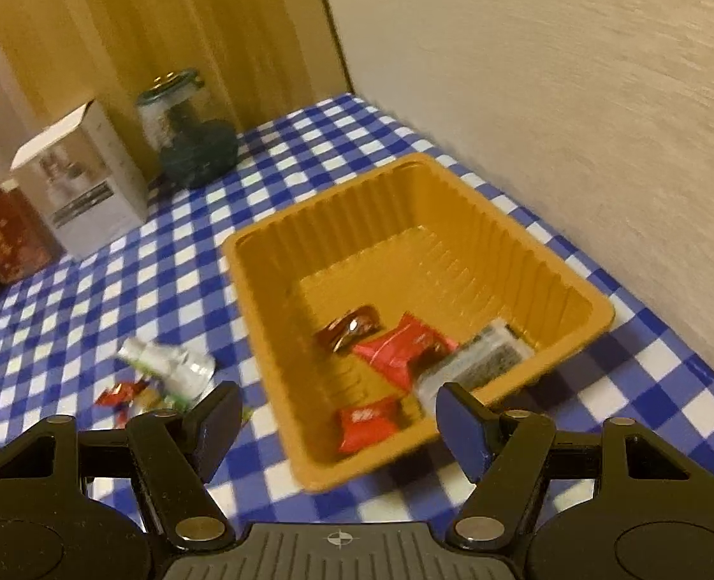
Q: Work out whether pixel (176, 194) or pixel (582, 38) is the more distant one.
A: pixel (176, 194)
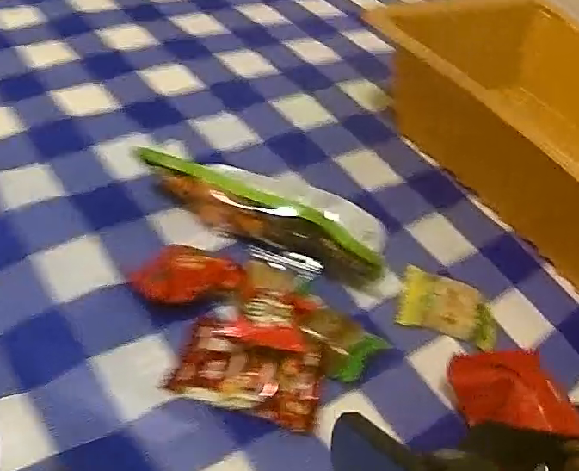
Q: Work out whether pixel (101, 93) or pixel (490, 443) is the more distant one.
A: pixel (101, 93)
